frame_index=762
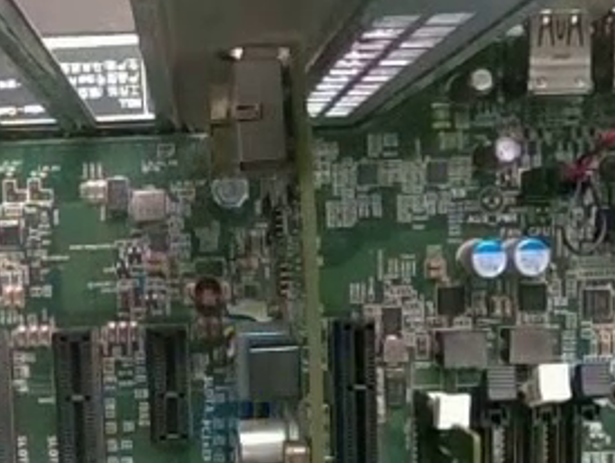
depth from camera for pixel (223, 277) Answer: Roughly 19.8 cm from the viewpoint.
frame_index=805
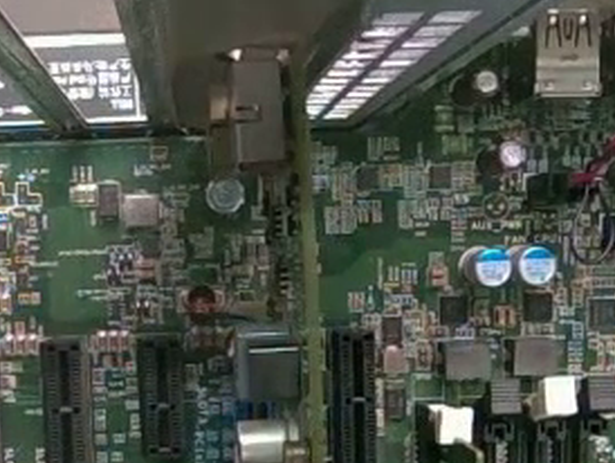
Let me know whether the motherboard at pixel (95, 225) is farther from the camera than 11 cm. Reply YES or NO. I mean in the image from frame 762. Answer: YES
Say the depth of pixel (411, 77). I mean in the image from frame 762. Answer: 14.9 cm.
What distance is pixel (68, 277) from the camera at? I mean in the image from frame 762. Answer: Around 19.3 cm.
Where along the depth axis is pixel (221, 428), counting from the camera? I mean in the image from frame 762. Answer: About 19.6 cm from the camera.
